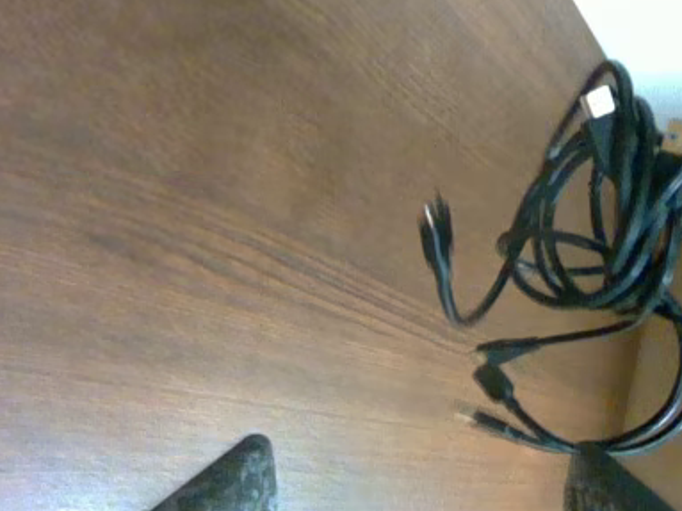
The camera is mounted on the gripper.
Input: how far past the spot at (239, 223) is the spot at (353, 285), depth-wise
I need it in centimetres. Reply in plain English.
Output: About 7.0 cm.
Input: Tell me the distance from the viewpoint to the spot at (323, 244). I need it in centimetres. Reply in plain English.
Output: About 40.6 cm from the camera.
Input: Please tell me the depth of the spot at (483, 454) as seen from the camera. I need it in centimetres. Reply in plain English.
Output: It's roughly 58.2 cm from the lens.
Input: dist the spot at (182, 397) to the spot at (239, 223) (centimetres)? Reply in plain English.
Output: It's about 10.5 cm.
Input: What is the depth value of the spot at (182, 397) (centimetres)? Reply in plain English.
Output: Looks like 34.4 cm.
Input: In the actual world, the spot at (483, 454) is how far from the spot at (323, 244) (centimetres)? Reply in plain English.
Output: I'd say 32.0 cm.
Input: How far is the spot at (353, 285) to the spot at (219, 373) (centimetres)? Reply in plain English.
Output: Best guess: 11.7 cm.
